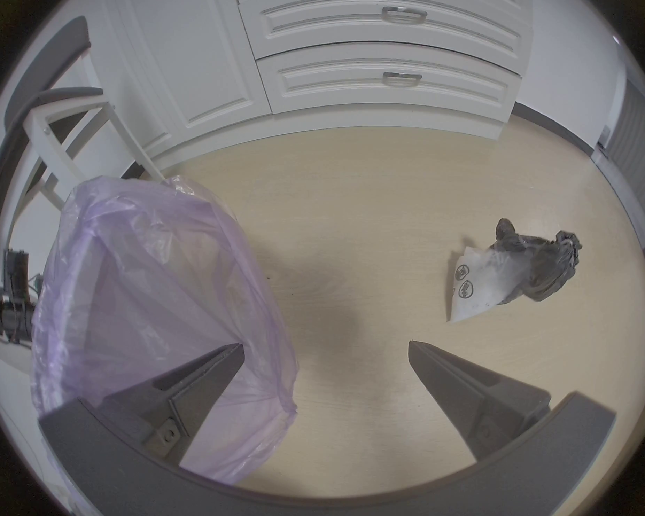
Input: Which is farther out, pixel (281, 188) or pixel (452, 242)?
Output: pixel (281, 188)
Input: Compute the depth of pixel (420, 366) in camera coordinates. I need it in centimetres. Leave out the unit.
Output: 7.7
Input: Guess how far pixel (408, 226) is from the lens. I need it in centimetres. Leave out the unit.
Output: 30.2
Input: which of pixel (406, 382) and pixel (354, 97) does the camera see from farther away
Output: pixel (354, 97)
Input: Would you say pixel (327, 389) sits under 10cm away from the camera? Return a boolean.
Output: False
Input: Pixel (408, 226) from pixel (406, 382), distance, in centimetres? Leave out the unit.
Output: 24.7
